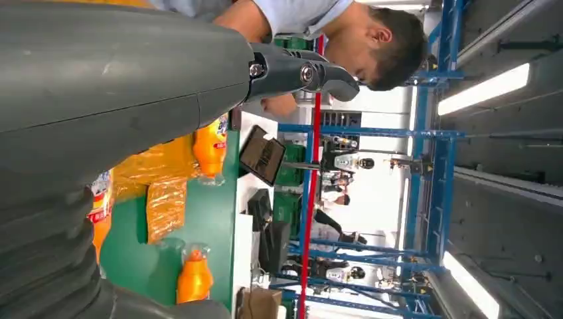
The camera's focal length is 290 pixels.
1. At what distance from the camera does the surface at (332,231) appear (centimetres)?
286.3 cm.
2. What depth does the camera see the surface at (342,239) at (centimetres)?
282.1 cm.
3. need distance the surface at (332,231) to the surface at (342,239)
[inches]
4.8 in.
